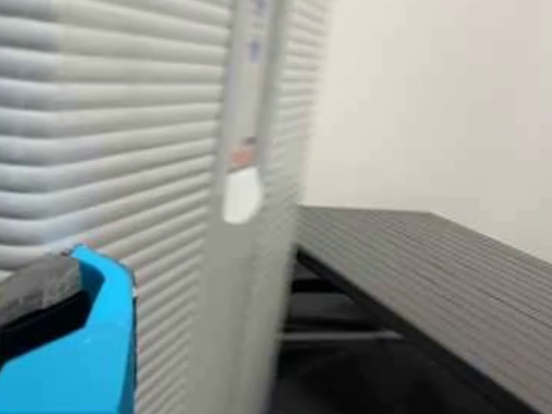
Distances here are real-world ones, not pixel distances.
1. Tell me the distance between the spot at pixel column 378, row 341 and the spot at pixel column 332, row 379. Roughly is fine.
9 cm
2. Tell me how far into the scene the spot at pixel column 332, row 340 sits, measured from the camera. Roughly is fine.
65 cm
3. How much further from the camera does the spot at pixel column 378, row 341 appear to be than the spot at pixel column 345, row 411? Roughly is fine.
12 cm
4. Q: distance between the spot at pixel column 351, row 375 and the spot at pixel column 332, row 340? Roughly is fine.
6 cm
5. So how far away from us is the spot at pixel column 332, row 379 in this picture? Roughly is fine.
59 cm
6. Where along the depth axis is the spot at pixel column 351, row 375, counting from the camera? Roughly is fine.
60 cm
